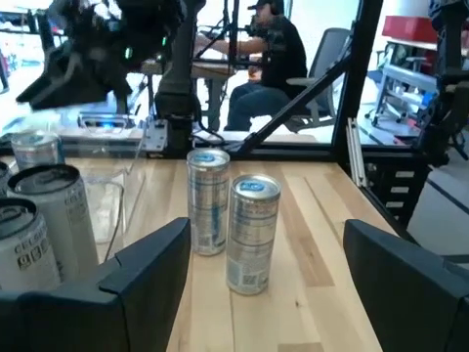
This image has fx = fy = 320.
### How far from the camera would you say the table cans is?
337 millimeters.

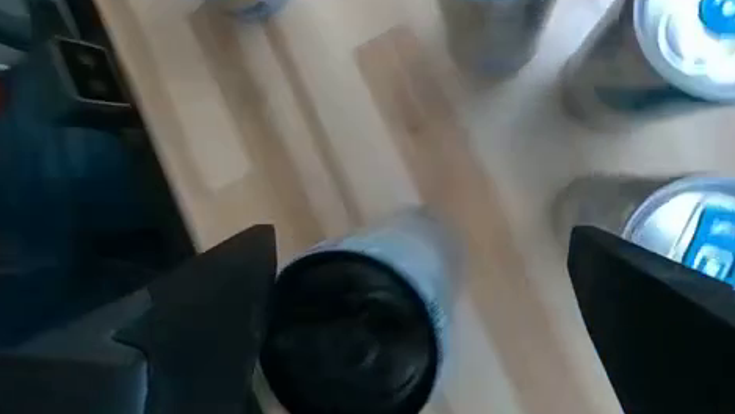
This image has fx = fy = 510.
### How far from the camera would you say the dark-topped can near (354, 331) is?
135 millimeters.

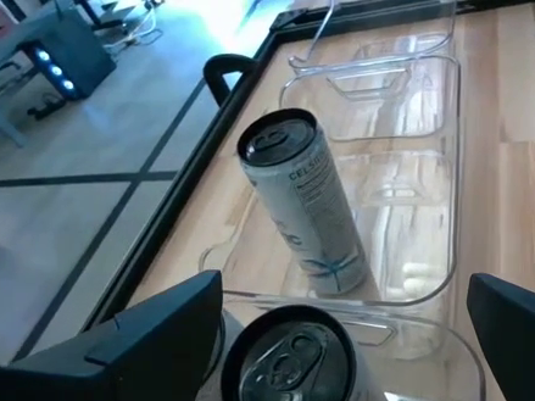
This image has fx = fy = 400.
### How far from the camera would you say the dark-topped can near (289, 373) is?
152 millimeters.

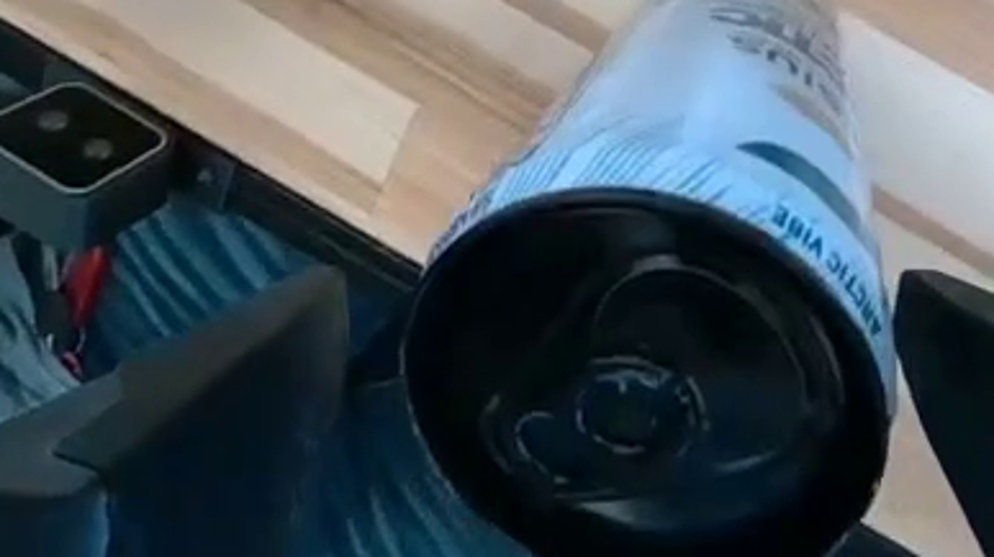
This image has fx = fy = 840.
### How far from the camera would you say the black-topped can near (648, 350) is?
92 millimeters.

